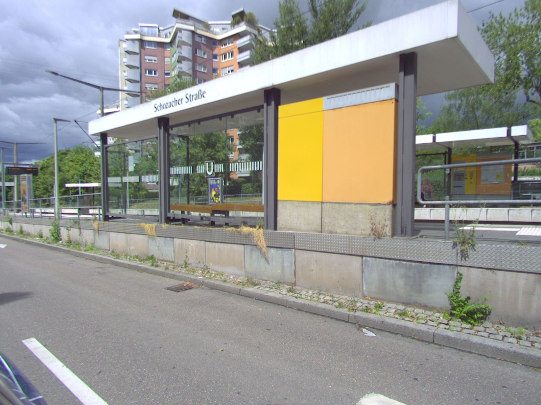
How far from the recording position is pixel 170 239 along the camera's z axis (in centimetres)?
794

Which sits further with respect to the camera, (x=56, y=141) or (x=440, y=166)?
(x=56, y=141)

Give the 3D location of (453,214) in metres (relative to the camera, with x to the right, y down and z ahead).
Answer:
(2.18, 0.13, 3.98)

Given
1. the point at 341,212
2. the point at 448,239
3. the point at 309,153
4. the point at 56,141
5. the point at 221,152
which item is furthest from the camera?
the point at 221,152

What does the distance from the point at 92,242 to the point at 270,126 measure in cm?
832

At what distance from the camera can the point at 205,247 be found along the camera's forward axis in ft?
23.0

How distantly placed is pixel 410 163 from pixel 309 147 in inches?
62.1

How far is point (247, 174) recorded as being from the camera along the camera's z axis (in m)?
65.3

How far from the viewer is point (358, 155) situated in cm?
469

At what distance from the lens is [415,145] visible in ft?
13.8

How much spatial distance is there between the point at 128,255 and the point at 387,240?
7.28m

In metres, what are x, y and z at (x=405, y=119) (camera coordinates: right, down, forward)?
(1.72, -1.02, 4.25)

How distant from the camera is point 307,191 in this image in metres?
5.29

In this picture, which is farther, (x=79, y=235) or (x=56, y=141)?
(x=56, y=141)

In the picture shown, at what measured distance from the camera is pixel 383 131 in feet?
14.5

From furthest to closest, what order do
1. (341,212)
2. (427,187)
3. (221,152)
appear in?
(221,152) → (341,212) → (427,187)

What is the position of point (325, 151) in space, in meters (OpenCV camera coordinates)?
(0.83, -0.74, 5.05)

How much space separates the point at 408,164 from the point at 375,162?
432 millimetres

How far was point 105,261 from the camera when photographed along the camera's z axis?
29.5ft

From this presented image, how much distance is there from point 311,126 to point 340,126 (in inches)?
20.8

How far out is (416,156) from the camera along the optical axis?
4.25 meters

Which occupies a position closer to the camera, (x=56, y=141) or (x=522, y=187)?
(x=522, y=187)

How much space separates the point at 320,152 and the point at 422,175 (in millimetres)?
1540
